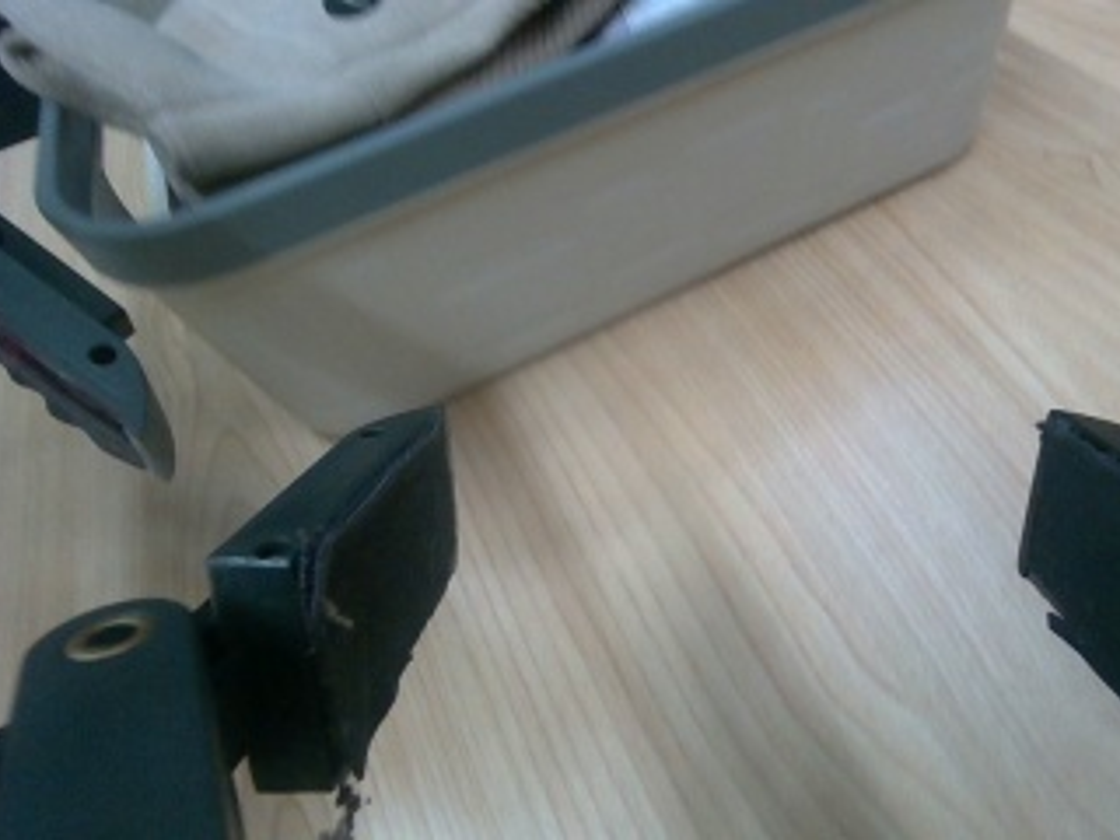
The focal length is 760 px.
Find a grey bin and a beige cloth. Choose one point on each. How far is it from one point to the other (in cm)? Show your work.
Grey bin: pixel (390, 271), depth ~ 18.1 cm
Beige cloth: pixel (239, 78), depth ~ 17.1 cm
Difference across the image ~ 5.2 cm
Depth difference = 18.1 - 17.1 = 1.0 cm
Total distance = sqrt(difference across the image**2 + depth difference**2) = sqrt(5.2**2 + 1.0**2) = 5.3 cm
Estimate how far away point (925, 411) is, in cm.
20.2
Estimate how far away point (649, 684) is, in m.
0.172
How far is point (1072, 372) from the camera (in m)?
0.202
